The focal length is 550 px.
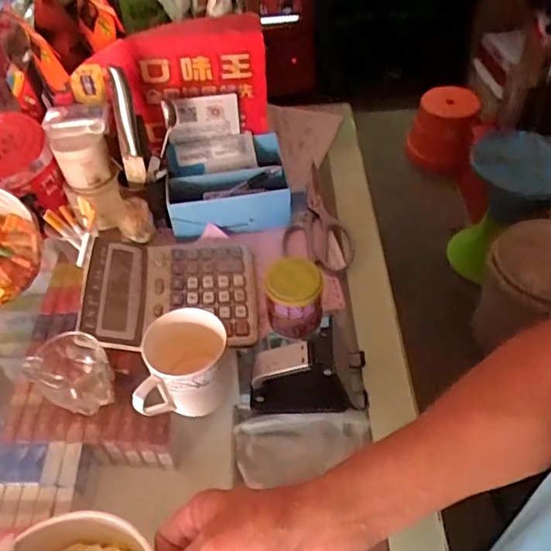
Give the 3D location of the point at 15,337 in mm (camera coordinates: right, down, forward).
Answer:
(-636, 152, 1334)

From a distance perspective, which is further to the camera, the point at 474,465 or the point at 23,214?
the point at 23,214

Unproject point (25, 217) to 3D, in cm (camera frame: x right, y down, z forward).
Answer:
(-30.6, -7.2, 67.0)

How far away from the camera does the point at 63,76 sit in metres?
0.660

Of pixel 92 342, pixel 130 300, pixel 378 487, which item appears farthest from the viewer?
pixel 130 300

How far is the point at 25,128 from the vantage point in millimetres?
693

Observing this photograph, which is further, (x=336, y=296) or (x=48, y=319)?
(x=48, y=319)

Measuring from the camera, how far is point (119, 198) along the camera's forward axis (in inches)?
28.27

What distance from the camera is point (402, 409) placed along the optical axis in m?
0.761

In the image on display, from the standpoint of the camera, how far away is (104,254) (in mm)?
652

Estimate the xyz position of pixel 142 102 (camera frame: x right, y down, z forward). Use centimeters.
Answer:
(-16.8, -21.9, 69.2)

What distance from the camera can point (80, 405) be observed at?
0.585 m

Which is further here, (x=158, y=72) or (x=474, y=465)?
(x=158, y=72)

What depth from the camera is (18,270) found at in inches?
25.40

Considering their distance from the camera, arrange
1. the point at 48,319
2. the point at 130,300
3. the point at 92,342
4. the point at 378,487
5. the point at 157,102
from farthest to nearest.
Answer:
1. the point at 48,319
2. the point at 157,102
3. the point at 130,300
4. the point at 92,342
5. the point at 378,487

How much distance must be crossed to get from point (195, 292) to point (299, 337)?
13.6 cm

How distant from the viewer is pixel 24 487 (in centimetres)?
69.4

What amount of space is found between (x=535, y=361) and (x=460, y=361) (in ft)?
6.235

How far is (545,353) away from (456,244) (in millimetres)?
1517

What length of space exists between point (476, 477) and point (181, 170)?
53.7 cm

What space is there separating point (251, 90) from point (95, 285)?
31.8 centimetres

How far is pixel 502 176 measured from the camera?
1710 mm

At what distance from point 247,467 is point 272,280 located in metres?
0.317
